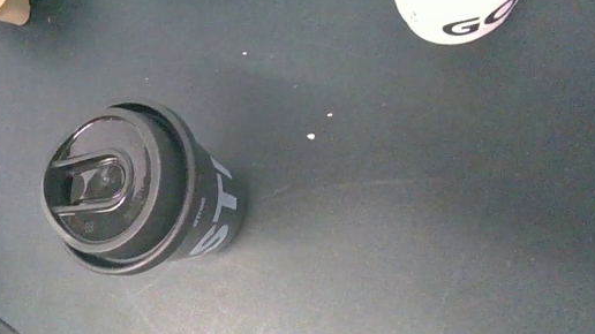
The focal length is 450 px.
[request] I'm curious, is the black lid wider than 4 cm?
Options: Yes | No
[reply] Yes
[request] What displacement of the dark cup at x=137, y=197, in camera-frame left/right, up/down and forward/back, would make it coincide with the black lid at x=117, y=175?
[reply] Left 1.2 cm; up 1.1 cm; forward 0.9 cm
